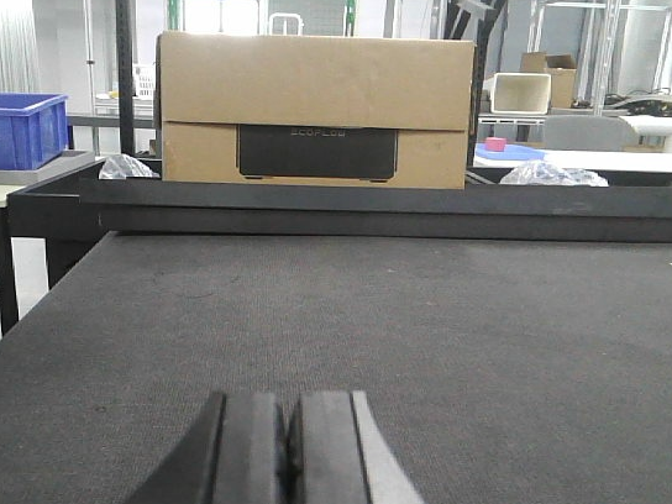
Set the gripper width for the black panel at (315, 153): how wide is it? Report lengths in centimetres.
7.4
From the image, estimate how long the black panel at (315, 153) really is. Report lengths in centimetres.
23.5
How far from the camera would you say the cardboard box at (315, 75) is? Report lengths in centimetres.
86.1
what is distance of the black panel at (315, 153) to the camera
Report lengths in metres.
0.879
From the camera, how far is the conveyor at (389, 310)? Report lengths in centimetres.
63.0
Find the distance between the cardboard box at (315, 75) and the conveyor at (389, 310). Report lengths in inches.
15.4
